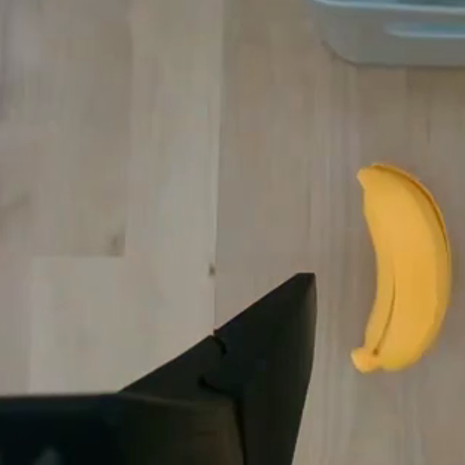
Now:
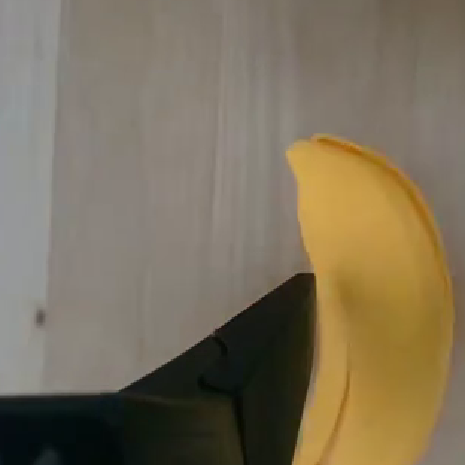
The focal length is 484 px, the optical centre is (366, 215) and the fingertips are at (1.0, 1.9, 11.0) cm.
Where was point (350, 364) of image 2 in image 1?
[394, 291]
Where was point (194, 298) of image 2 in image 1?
[300, 261]
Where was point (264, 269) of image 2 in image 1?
[341, 242]
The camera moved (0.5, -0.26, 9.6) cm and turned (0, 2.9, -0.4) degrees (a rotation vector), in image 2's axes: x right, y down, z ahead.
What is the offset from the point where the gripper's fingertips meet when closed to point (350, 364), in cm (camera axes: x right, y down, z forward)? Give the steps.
In image 1: (394, 291)
Lens distortion: small
Corrected for the turn = (394, 291) rotated by (0, -2.9, 0.4) degrees = (369, 291)
Parallax in y = 291 - 364 = -73 px
Pixels from centre = 291 - 215 = 76 px
Depth = (focal length * move down - pixels from centre * move ahead) / parallax = (484 * (-0.26) - 76 * 9.6) / (-73) = (-125.84 - 729.6) / (-73) = -855.44 / (-73) = 11.7 cm
Right of the camera = (x - centre x) * depth / focal length = (350 - 366) * 11.7 / 484 = -0.4 cm
Down from the camera = (y - centre y) * depth / focal length = (364 - 215) * 11.7 / 484 = 3.6 cm
From the fingertips = (right, down, depth) - fingertips = (-0.4, 3.6, 11.7) - (1.0, 1.9, 11.0) = (-1.4, 1.7, 0.7) cm
Between the fingers? no
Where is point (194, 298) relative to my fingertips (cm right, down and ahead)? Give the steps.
In image 1: (300, 261)
Lens distortion: small
Corrected for the turn = (300, 261) rotated by (0, -2.9, 0.4) degrees = (275, 261)
Parallax in x = 275 - 194 = 81 px
Pixels from centre = 275 - 366 = -91 px
Depth = (focal length * move right - pixels from centre * move ahead) / parallax = (484 * 0.5 - (-91) * 9.6) / 81 = (242 - (-873.6)) / 81 = 1115.6 / 81 = 13.8 cm
Right of the camera = (x - centre x) * depth / focal length = (194 - 366) * 13.8 / 484 = -4.9 cm
Down from the camera = (y - centre y) * depth / focal length = (298 - 215) * 13.8 / 484 = 2.4 cm
From the fingertips = (right, down, depth) - fingertips = (-4.9, 2.4, 13.8) - (1.0, 1.9, 11.0) = (-5.9, 0.5, 2.8) cm
Between the fingers? no
